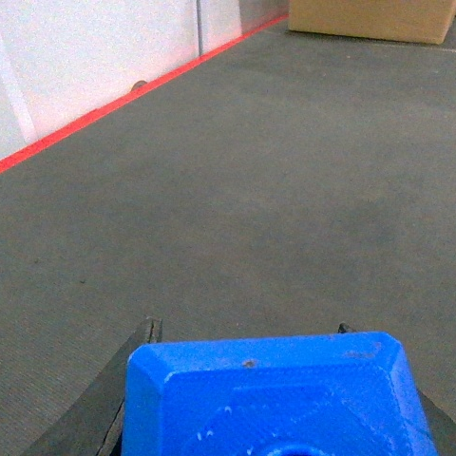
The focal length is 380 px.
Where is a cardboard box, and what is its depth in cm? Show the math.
Position in the image: (433, 23)
Edges: (289, 21), (451, 21)
Size in the image = 451 - 289 = 162 px
True size ≈ 45.4 cm
Distance from the camera = focal length × true size / size in the image = 380 × 45.4 / 162 = 106.5 cm
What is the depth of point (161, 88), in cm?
86.9
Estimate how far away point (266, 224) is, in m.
0.469
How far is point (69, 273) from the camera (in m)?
0.412
